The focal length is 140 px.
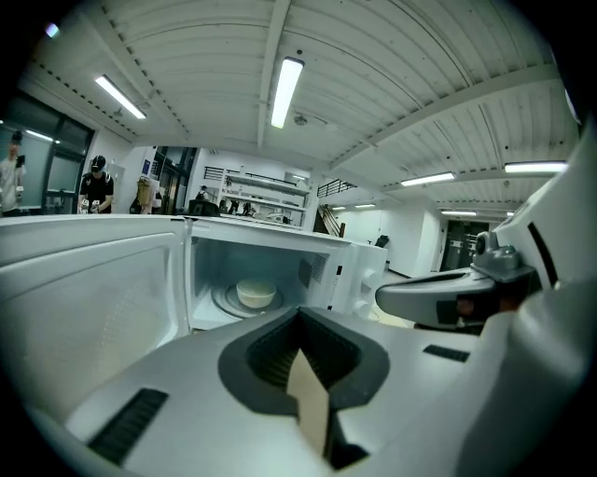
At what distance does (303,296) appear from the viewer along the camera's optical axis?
1.349 ft

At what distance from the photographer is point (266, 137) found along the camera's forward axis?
278.2 cm

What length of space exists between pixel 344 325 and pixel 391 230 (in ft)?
19.623

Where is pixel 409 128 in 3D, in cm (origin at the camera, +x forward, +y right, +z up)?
(139.8, 164.4, 162.6)

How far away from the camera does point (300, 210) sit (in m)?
3.436

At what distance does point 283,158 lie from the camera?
3341 mm

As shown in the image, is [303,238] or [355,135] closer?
[303,238]

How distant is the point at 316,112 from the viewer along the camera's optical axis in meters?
1.845

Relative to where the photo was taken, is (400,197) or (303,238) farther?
(400,197)

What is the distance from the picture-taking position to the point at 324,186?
563.9 centimetres

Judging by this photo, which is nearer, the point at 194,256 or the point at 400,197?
the point at 194,256

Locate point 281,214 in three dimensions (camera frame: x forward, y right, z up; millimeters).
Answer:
(3196, -365, 565)

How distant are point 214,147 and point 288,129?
1.946 m

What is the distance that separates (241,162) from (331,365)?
20.390 feet

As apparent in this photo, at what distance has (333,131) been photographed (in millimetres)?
2289

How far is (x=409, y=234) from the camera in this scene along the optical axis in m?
4.174

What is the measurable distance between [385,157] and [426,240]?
3.398 meters

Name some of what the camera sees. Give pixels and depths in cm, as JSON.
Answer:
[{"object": "bowl", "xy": [256, 293], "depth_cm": 31.8}]
